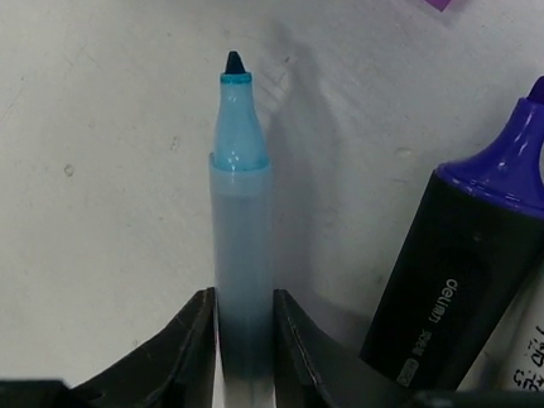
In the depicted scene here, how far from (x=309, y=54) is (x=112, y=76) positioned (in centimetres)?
6.5

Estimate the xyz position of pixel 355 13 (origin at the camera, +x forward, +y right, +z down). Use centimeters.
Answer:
(12.1, 2.0, -4.6)

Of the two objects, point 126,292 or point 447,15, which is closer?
point 447,15

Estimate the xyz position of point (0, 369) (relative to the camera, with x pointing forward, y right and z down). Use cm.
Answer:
(22.4, -12.8, 7.8)

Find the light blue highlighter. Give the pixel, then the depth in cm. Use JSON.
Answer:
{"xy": [239, 222], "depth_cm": 11.2}

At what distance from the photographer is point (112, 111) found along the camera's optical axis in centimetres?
15.8

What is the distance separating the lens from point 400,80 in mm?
121

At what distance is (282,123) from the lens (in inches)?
5.36

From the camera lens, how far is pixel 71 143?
0.554 feet

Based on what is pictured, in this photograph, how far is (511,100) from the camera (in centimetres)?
11.3

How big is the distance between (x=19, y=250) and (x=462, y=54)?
0.572 feet

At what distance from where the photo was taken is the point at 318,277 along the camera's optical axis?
0.474 feet

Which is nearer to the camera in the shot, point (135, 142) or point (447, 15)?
point (447, 15)

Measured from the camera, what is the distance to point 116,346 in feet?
0.61

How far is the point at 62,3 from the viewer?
6.08 inches

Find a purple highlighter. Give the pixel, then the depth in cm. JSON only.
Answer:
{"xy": [465, 272], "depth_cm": 11.2}

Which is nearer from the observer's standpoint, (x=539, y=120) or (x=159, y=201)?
(x=539, y=120)

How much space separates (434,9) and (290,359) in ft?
0.27

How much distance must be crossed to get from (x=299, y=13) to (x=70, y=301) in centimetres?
13.8
